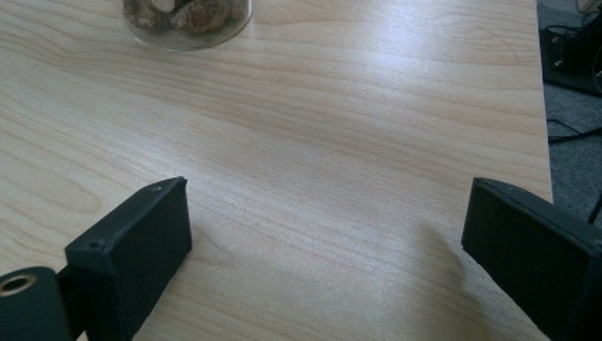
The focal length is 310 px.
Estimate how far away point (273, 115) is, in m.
0.125
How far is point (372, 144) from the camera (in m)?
0.121
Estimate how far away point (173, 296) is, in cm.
9.0
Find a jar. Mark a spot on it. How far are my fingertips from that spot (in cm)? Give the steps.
Where the fingertips would meet: at (324, 188), depth: about 11.2 cm
Jar: at (178, 24), depth: about 12.9 cm
Forward = object depth - fingertip depth = 12.9 - 11.2 = 1.7 cm
Right of the fingertips: about -6.0 cm
Down from the fingertips: about -6.8 cm
Straight-line distance = sqrt(forward^2 + right^2 + down^2) = sqrt(1.7^2 + (-6.0)^2 + (-6.8)^2) = 9.2 cm
